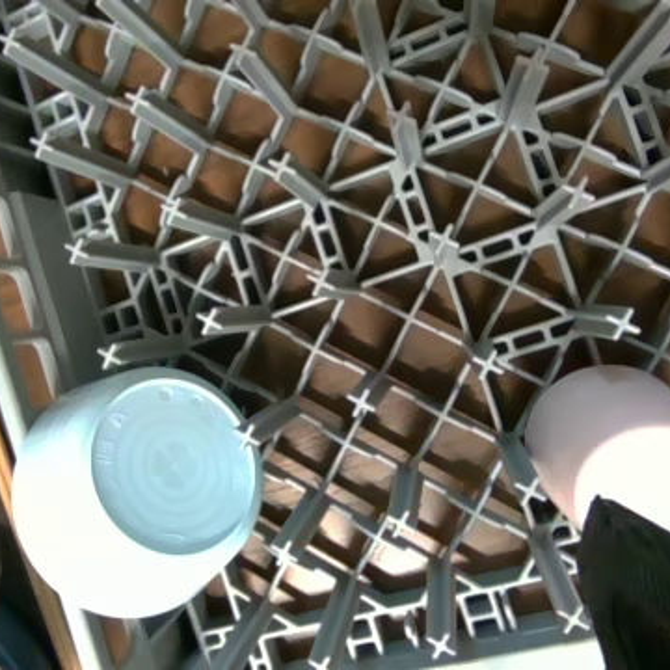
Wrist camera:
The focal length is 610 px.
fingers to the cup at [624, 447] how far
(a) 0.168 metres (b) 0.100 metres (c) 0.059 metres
a

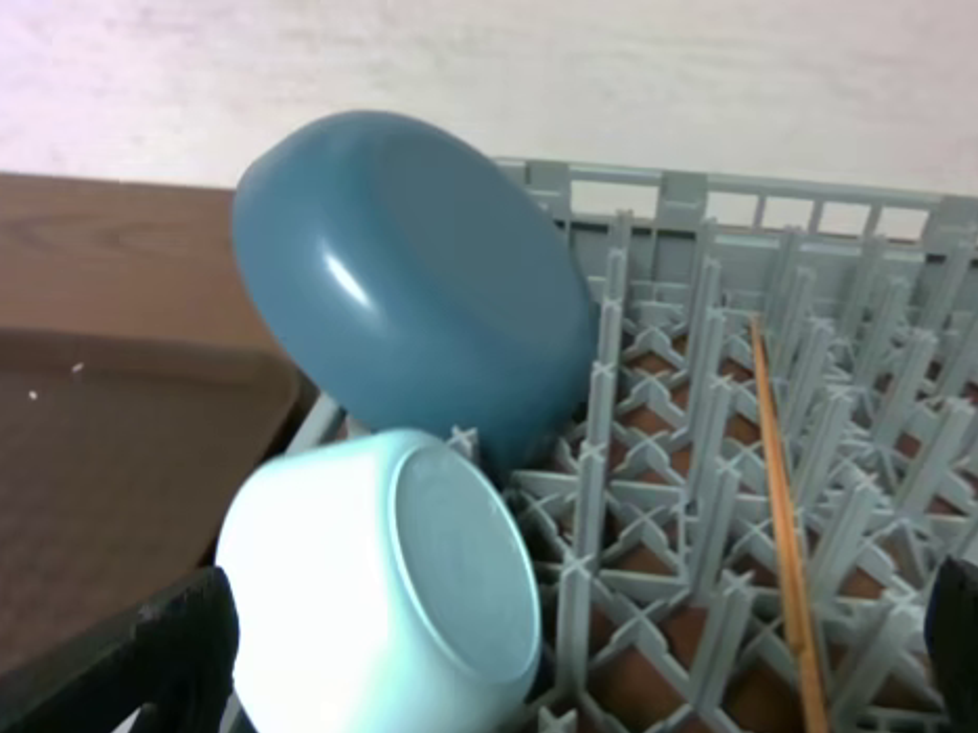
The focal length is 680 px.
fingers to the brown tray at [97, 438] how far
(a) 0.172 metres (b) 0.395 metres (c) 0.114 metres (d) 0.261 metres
b

